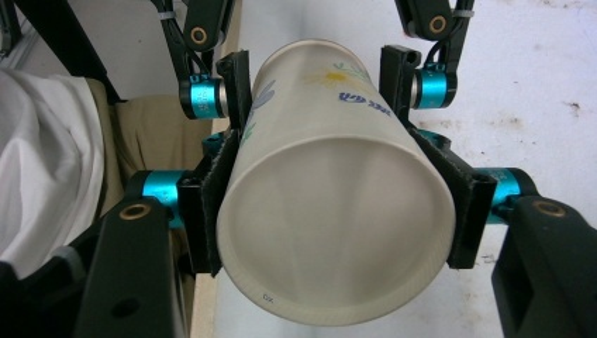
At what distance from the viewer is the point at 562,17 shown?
0.270 meters

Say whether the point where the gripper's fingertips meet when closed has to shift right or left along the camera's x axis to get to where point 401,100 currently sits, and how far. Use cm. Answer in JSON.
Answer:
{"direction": "right", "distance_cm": 2.9}

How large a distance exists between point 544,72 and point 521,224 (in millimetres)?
250

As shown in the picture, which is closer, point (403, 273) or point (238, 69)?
point (403, 273)

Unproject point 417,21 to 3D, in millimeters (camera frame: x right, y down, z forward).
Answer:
(40, -49, 101)

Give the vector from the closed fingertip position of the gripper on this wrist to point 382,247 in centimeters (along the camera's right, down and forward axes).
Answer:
(1.1, 1.2, -3.9)

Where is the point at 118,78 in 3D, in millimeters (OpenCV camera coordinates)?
(-647, -326, 1097)

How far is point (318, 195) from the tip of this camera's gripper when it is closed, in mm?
46

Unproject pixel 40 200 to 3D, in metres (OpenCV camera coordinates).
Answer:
(-0.195, 0.024, 0.229)

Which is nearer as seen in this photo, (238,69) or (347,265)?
(347,265)

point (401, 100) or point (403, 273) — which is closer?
point (403, 273)

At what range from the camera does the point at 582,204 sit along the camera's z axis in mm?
196

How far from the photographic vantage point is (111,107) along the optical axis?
362 mm

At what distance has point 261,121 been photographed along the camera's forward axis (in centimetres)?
7.8

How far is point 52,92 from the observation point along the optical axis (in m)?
0.297

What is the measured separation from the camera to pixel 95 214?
26.8 centimetres

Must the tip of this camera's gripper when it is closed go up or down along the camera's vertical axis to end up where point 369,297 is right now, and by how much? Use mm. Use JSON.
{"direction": "down", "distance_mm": 28}

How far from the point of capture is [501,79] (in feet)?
0.790

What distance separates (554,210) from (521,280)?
17 millimetres

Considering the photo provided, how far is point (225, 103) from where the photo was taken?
4.40 inches

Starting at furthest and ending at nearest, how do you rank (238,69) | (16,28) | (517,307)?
(16,28), (238,69), (517,307)

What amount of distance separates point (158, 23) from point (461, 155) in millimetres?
1324

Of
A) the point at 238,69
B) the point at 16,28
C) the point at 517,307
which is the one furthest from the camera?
the point at 16,28

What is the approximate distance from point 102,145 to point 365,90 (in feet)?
0.965

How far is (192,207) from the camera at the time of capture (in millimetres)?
72

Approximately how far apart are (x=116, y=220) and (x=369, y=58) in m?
0.235

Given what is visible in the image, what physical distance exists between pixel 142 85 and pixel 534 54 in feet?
3.705
